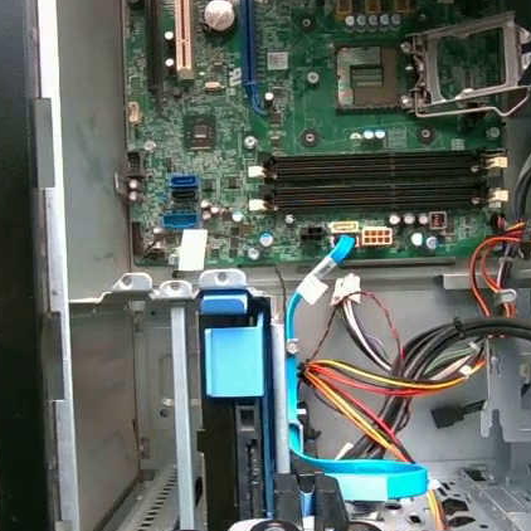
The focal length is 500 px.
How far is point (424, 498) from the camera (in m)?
0.304
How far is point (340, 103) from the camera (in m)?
0.321
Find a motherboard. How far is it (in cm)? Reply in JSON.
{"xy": [287, 135], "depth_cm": 32.5}
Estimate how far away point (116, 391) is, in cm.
30.2
